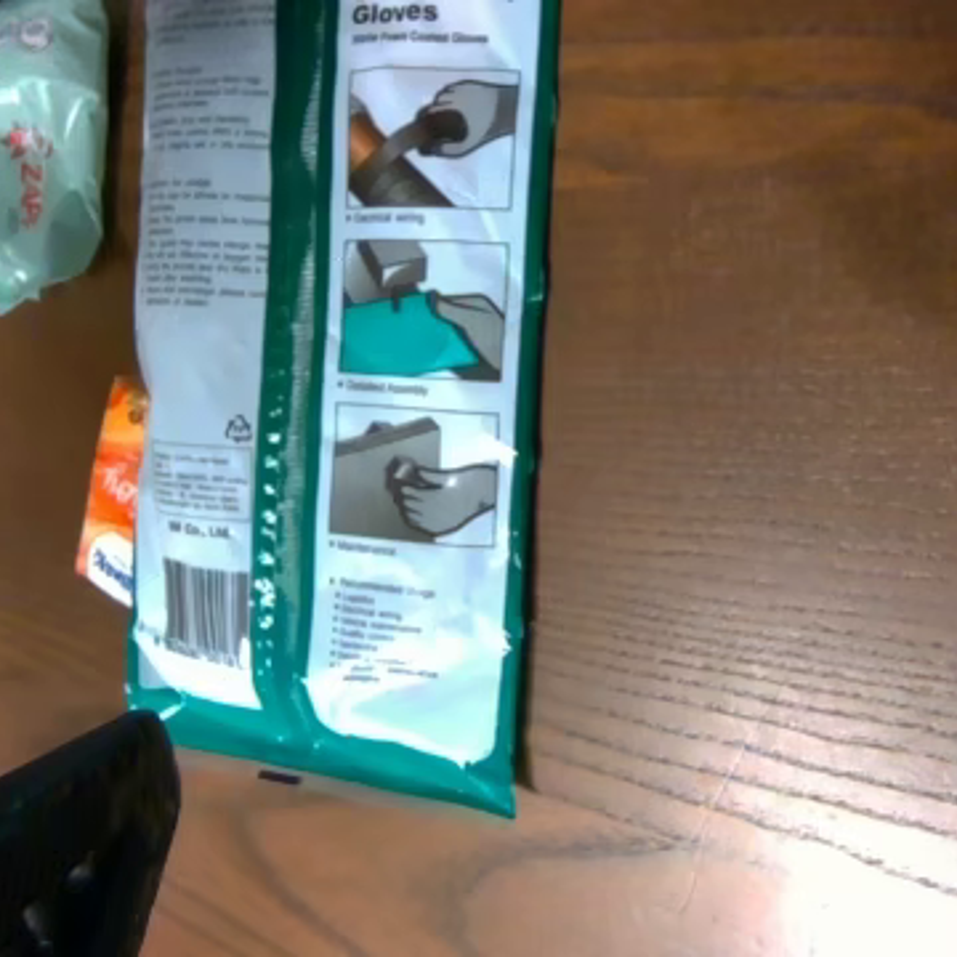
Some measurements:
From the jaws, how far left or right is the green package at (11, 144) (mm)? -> Left by 214 mm.
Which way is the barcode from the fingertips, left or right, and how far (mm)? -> Left by 122 mm.
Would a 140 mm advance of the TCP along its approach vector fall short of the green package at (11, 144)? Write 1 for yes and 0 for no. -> 1
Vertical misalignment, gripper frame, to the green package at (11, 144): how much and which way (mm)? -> Up by 51 mm.
